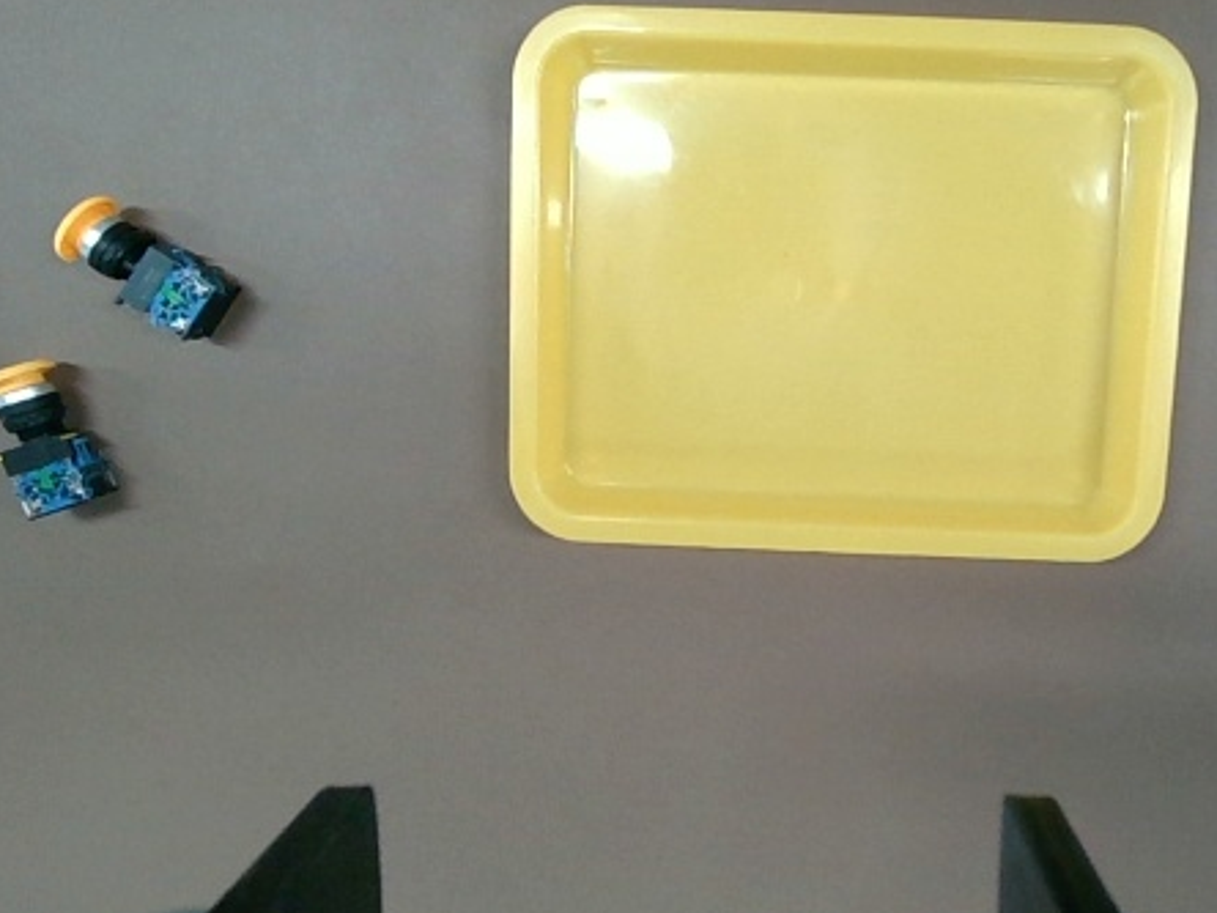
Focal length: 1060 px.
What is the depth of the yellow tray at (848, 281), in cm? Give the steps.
Actual size ≈ 34.2 cm
Edge pixels: (508, 270), (1181, 297)
Apparent size = √((1181 - 508)² + (297 - 270)²) = 674 px
Depth = focal length · actual size / apparent size = 1060 · 34.2 / 674 = 53.8 cm
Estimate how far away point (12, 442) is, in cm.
57.0
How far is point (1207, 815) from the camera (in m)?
0.59
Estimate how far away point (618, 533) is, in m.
0.55
